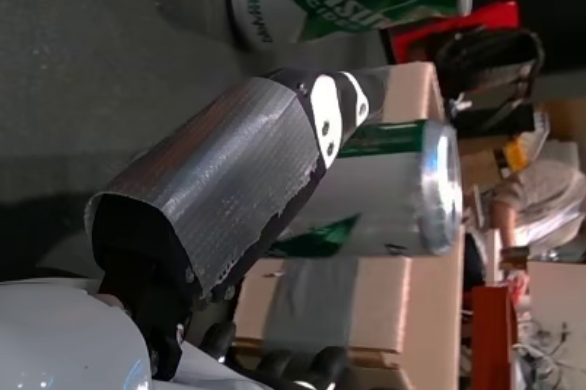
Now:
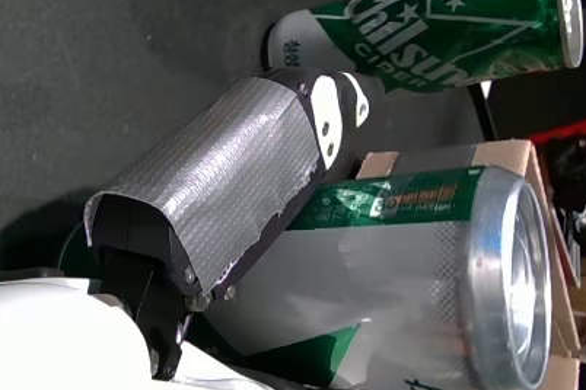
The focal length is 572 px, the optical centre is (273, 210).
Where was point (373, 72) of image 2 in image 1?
[318, 19]
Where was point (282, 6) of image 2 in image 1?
out of view
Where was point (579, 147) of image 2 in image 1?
[455, 40]
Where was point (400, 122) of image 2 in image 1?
[323, 44]
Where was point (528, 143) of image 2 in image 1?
[429, 65]
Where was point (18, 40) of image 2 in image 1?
[82, 21]
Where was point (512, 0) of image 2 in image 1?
out of view
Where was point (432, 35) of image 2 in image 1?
out of view
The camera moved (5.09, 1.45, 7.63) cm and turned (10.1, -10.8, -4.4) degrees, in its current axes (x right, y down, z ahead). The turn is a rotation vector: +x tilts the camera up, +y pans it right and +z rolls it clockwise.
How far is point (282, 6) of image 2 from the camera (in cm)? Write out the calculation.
Match in image 1: out of view, so can't triangulate
Depth ≈ 29.5 cm
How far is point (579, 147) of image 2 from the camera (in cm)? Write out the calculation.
Match in image 1: (455, 40)
Lens distortion: small
Without the rotation = (455, 40) rotated by (-10.1, 10.8, 4.4) degrees = (584, 155)
Shift in y = 155 − 147 = 8 px, too small to triangulate
Depth ≈ 174.9 cm
